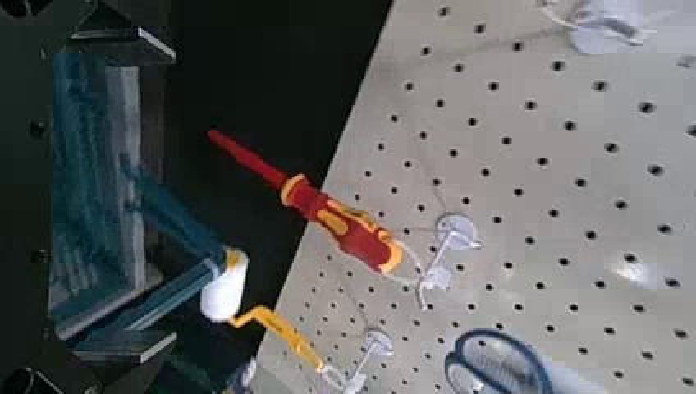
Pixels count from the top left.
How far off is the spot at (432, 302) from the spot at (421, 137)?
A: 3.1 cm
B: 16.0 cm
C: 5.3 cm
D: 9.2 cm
B
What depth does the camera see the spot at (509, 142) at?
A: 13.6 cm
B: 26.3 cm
B
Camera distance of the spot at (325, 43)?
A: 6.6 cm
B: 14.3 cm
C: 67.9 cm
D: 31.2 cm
D
